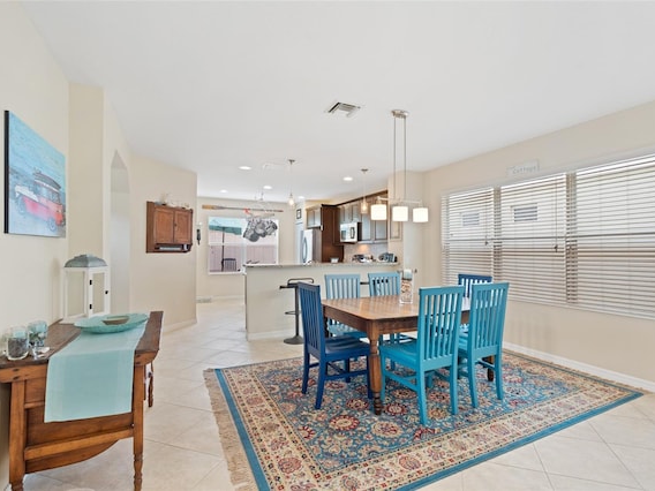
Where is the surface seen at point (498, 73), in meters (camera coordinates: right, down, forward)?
(1.26, -1.27, 2.53)

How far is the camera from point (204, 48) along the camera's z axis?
7.60 feet

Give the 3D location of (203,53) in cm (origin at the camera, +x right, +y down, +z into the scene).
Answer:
(-83, -129, 238)

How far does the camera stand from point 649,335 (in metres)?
3.00

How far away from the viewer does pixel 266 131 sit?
389 cm

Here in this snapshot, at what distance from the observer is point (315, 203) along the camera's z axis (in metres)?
9.01

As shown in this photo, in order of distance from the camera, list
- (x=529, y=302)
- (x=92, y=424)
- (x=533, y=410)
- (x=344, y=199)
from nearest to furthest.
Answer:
1. (x=92, y=424)
2. (x=533, y=410)
3. (x=529, y=302)
4. (x=344, y=199)

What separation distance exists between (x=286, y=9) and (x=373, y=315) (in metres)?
2.04

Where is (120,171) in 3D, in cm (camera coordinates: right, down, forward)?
(-251, -90, 435)

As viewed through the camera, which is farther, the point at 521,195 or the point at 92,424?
the point at 521,195

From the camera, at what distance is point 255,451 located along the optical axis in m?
2.17

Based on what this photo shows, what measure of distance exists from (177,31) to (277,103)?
1089mm

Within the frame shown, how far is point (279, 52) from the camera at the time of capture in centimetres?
233

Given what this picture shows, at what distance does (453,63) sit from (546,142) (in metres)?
2.11

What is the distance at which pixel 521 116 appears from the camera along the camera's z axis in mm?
3350

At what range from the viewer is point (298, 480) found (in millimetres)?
1889

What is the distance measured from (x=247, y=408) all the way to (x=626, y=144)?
13.4 ft

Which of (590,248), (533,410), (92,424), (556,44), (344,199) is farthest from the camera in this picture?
(344,199)

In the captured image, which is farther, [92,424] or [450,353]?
[450,353]

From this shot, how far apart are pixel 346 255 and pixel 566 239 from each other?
5.01 metres

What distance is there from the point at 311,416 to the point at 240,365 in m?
1.45

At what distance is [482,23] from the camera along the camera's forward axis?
1.99 meters
